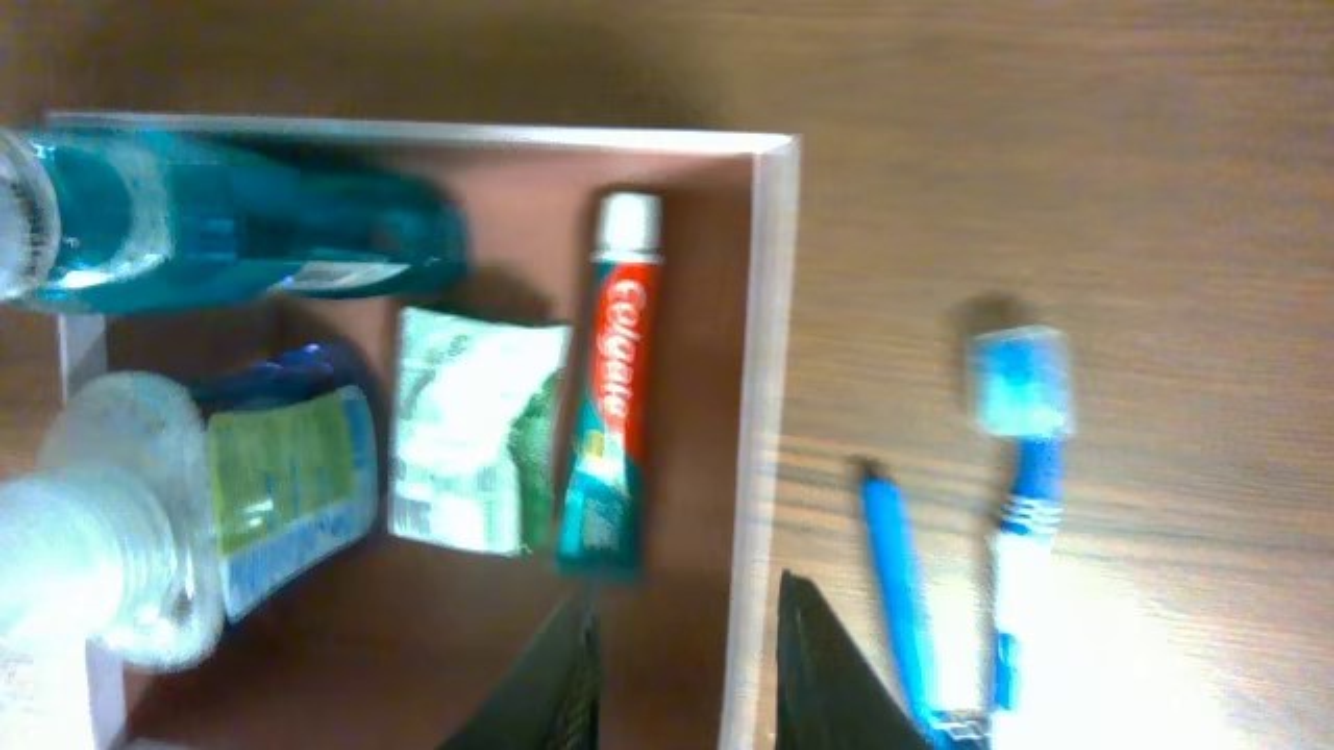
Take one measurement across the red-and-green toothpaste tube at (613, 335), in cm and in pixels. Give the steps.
Actual size ≈ 14.1 cm
Opposite edges: (597, 572), (623, 192)
Apparent size = √((623 - 597)² + (572 - 192)²) = 381 px
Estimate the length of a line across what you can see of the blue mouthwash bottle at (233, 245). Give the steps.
Actual size ≈ 3.4 cm
Opposite edges: (233, 146), (233, 301)
Apparent size = 301 - 146 = 155 px
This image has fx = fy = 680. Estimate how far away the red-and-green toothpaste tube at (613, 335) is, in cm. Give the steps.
Depth = focal length × actual size / apparent size = 680 × 14.1 / 381 = 25.2 cm
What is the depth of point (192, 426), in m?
0.18
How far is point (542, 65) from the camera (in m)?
0.25
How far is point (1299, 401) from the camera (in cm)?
23.0
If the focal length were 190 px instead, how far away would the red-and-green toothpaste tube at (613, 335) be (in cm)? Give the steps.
Depth = focal length × actual size / apparent size = 190 × 14.1 / 381 = 7.0 cm
